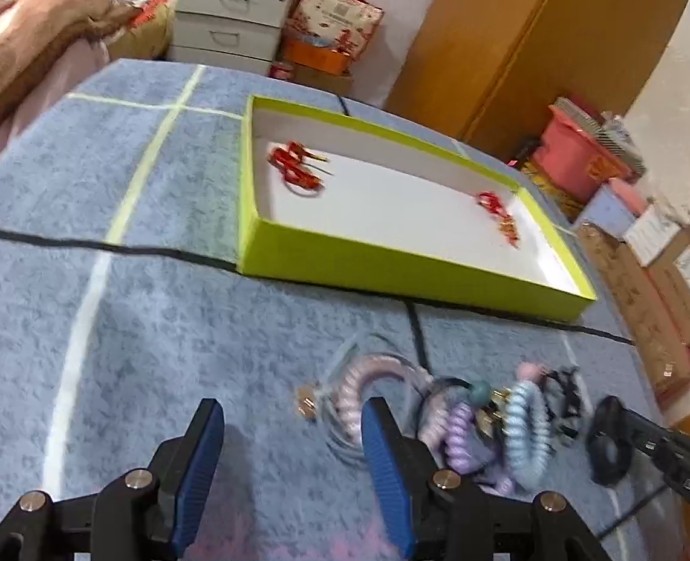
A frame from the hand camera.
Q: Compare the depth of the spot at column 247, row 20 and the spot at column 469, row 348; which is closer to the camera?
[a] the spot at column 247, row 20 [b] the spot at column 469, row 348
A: b
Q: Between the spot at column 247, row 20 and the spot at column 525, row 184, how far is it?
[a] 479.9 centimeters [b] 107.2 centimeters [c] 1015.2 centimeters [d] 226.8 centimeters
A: b
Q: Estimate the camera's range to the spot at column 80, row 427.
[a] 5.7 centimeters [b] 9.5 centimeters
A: b
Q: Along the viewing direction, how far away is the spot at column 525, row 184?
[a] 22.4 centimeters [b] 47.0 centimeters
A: b
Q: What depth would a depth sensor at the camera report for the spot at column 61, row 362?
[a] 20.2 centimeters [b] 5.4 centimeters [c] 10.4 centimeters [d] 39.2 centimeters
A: c
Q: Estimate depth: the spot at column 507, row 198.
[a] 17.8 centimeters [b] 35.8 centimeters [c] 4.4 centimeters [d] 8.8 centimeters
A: b
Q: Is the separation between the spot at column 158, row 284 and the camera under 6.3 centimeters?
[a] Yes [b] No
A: b
